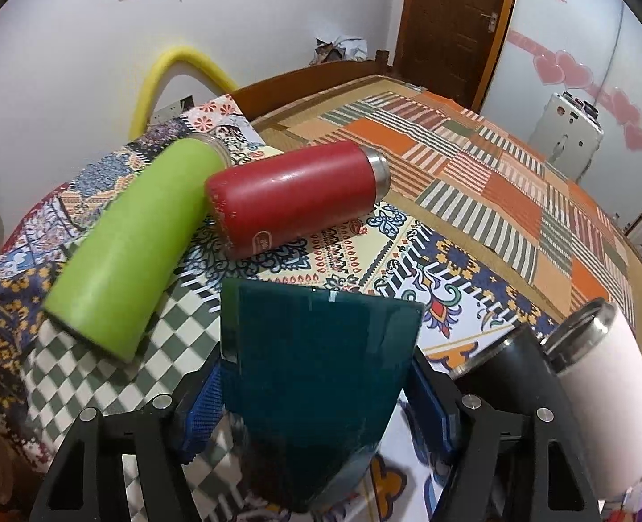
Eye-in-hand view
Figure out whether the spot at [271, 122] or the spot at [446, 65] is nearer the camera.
The spot at [271, 122]
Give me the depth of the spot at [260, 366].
Around 3.2 inches
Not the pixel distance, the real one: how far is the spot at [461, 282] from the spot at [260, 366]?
Around 6.7 inches
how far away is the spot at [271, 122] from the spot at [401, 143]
Around 13.7 inches
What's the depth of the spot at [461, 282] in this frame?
Around 7.6 inches
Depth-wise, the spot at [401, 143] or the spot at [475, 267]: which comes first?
The spot at [475, 267]
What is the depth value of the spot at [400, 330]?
Around 3.3 inches
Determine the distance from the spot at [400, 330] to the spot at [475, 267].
Around 6.2 inches
